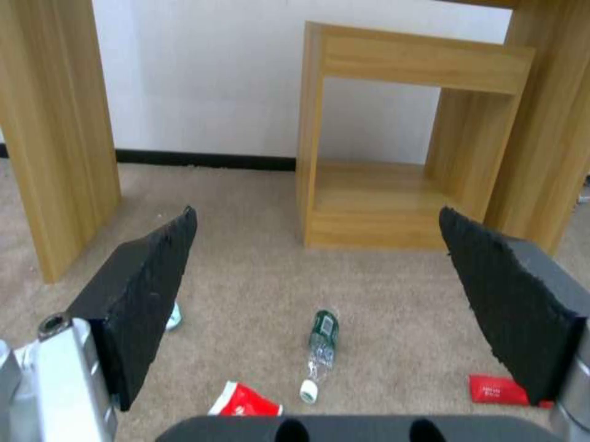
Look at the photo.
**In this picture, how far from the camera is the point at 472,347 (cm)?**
67.9 centimetres

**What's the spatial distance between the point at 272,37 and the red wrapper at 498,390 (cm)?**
110.0 centimetres

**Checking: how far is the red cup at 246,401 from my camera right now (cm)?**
49.2 centimetres

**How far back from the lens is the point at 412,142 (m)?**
1.331 metres

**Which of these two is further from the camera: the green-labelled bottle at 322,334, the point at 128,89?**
the point at 128,89

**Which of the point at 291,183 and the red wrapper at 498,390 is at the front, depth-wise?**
the red wrapper at 498,390

